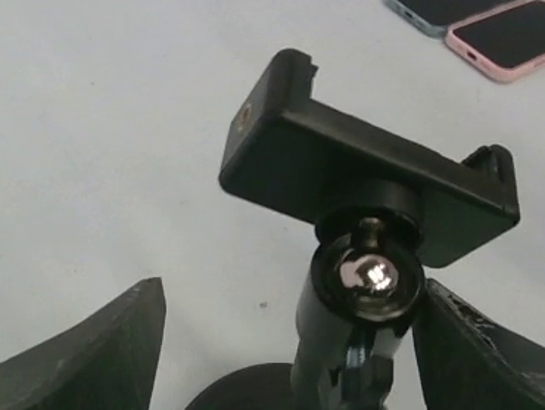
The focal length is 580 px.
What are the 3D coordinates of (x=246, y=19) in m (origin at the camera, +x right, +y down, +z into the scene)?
(-0.022, -0.162, 0.505)

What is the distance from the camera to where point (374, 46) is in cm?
50.4

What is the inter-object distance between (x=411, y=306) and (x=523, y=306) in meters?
0.251

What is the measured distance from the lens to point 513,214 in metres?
0.146

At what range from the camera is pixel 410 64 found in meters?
0.492

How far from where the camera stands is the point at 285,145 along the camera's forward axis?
5.38 inches

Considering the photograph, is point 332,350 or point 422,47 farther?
point 422,47

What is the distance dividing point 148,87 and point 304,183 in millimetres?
315

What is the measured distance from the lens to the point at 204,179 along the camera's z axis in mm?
382

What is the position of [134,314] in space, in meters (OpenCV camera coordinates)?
(-0.029, 0.024, 0.125)

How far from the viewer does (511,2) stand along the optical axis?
0.567m

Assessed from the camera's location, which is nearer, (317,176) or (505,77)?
(317,176)

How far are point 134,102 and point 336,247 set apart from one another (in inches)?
12.51

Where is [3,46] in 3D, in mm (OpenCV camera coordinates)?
(-204, -120, 443)

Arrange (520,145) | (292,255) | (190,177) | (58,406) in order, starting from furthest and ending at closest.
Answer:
(520,145) > (190,177) > (292,255) > (58,406)

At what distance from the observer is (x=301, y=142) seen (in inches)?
5.33

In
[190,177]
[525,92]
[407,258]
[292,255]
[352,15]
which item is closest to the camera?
[407,258]

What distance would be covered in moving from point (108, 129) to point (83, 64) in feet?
0.244

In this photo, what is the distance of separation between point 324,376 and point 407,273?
0.123 feet

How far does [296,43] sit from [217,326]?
10.79 inches

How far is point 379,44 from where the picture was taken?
50.6cm

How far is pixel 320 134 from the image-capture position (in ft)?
0.436
